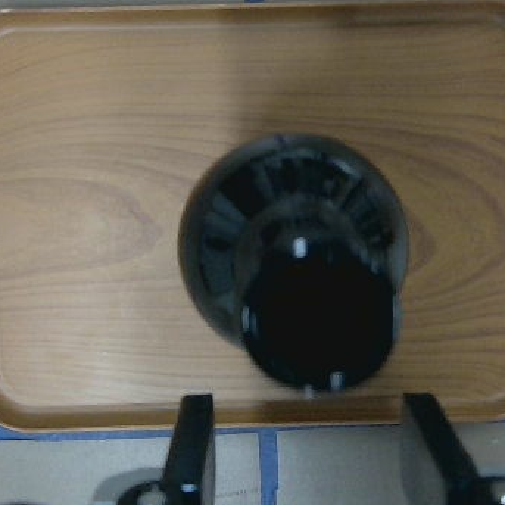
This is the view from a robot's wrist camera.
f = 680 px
forward gap from the fingertips along the tool axis to the light-brown wood-grain tray at x=94, y=114: 21 cm
L/R of the light-brown wood-grain tray at x=94, y=114 w.r.t. gripper: left
hand-cam up/down offset from the gripper axis to the light-brown wood-grain tray at x=94, y=114: 8 cm up
